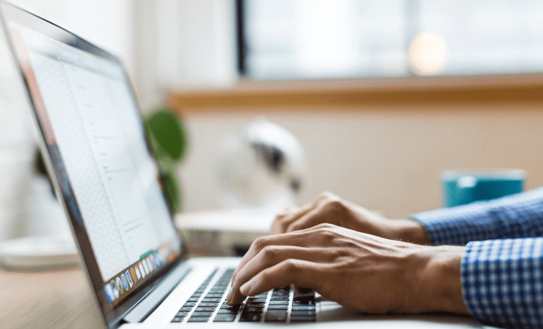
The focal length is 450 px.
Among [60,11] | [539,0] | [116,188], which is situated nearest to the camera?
[116,188]

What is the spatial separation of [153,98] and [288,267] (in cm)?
121

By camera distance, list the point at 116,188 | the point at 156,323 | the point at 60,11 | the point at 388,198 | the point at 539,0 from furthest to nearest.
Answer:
the point at 539,0, the point at 388,198, the point at 60,11, the point at 116,188, the point at 156,323

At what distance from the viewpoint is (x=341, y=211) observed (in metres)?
0.60

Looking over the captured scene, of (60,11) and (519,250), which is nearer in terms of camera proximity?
(519,250)

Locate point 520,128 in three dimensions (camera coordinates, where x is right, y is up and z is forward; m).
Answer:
(0.73, 0.11, 1.31)

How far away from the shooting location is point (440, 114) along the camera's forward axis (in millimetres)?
1342

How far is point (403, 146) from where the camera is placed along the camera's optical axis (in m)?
1.35

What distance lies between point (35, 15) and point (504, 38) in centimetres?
161

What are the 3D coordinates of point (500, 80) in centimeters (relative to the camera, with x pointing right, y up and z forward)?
(67, 25, 132)

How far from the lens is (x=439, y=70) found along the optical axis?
5.17 ft

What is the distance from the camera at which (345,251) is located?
1.40ft

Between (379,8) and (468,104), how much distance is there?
0.58 metres

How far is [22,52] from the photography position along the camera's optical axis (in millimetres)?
377

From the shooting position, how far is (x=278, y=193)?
3.43ft

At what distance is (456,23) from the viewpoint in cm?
162

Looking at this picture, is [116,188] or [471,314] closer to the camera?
[471,314]

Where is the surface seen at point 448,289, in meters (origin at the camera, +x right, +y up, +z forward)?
(0.16, -0.11, 0.40)

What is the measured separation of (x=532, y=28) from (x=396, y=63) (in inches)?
18.8

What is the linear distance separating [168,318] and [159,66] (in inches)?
47.5

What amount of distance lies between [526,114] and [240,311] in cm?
123

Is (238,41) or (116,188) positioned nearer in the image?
(116,188)

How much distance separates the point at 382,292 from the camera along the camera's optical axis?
398mm
